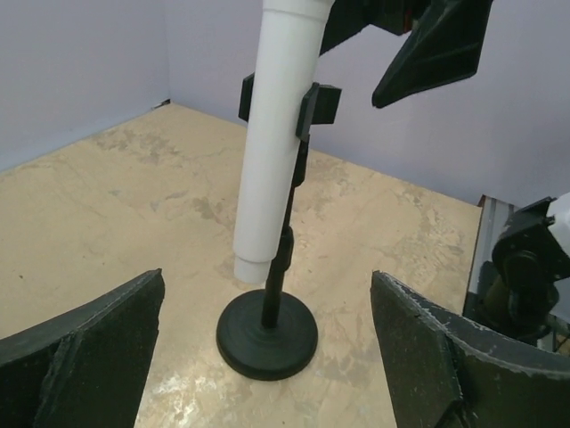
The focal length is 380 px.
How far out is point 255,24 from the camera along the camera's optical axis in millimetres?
741

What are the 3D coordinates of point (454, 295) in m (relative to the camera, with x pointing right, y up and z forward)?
(0.222, -0.107, 0.497)

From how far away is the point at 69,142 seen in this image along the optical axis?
2.346 ft

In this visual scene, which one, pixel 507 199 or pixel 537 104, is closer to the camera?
pixel 537 104

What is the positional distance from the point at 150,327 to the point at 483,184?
0.689 metres

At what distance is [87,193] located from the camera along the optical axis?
584 millimetres

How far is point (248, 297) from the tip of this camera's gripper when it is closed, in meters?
0.303

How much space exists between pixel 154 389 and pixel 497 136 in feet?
2.056

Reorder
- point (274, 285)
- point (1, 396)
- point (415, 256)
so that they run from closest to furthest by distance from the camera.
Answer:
point (1, 396), point (274, 285), point (415, 256)

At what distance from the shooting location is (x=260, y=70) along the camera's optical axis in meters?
0.214

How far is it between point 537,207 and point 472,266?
6.50 inches

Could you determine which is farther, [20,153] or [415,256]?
[20,153]

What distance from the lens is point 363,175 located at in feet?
2.378

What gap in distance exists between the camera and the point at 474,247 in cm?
58.4

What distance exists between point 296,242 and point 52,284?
30.8 centimetres

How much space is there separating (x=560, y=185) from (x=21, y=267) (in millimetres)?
798

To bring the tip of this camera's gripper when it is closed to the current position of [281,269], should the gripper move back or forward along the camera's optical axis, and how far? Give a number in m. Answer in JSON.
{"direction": "forward", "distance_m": 0.196}

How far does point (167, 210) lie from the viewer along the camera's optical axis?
0.573 metres

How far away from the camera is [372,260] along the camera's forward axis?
1.750ft

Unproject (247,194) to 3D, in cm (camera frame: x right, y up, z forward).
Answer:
(-2.4, 1.2, 24.3)

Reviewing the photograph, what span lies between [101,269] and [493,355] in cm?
47.6

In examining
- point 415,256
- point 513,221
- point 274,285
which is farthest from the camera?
point 415,256

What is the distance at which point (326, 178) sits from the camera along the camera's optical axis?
69.7 centimetres

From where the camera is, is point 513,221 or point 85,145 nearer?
point 513,221

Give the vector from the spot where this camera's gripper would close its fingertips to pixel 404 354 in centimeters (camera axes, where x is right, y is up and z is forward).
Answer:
(4.1, -1.4, -4.1)

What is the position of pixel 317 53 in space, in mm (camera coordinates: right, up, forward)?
(18, 90, 215)

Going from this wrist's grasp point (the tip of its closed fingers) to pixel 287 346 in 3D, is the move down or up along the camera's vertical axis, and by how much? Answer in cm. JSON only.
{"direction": "down", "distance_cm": 11.1}
